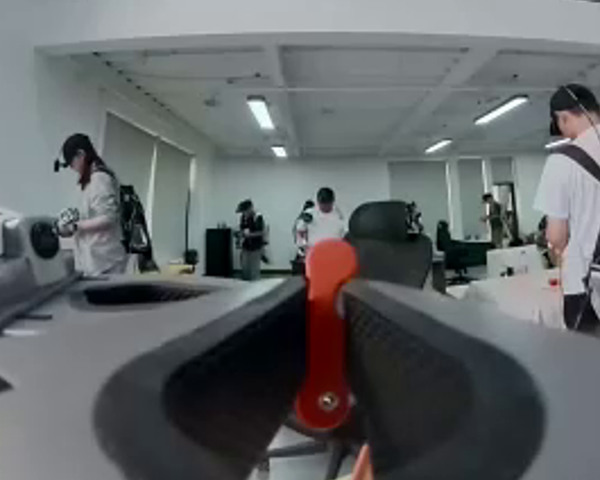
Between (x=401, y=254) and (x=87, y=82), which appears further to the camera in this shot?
(x=87, y=82)

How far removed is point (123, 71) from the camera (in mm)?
3320

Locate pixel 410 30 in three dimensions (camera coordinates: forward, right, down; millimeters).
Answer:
(1999, 779, -1435)

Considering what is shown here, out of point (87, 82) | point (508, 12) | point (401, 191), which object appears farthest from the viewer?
point (401, 191)

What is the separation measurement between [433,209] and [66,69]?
531.1 cm

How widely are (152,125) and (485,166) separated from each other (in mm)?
5212

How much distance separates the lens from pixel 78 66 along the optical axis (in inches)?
109.14

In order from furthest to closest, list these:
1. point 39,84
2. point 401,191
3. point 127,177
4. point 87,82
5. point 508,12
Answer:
point 401,191 > point 127,177 > point 87,82 > point 39,84 > point 508,12

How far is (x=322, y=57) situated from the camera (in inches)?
114.96

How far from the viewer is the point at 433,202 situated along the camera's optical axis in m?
5.394

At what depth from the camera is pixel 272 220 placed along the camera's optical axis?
5685mm

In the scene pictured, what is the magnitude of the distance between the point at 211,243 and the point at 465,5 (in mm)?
5207

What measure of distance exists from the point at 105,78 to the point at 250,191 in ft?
9.365

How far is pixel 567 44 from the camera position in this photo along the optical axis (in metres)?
1.968

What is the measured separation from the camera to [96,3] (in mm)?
2100

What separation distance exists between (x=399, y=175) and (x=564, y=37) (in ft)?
11.583

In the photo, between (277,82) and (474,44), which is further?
(277,82)

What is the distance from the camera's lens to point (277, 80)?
312.4 cm

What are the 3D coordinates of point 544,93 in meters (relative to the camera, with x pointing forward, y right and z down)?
(3.513, 3.211, -1.703)

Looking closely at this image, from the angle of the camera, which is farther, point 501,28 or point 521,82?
point 521,82

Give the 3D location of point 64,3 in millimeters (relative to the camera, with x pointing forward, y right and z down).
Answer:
(2111, -2051, -1760)

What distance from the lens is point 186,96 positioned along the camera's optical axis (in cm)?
401.7

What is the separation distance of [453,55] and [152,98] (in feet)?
12.395
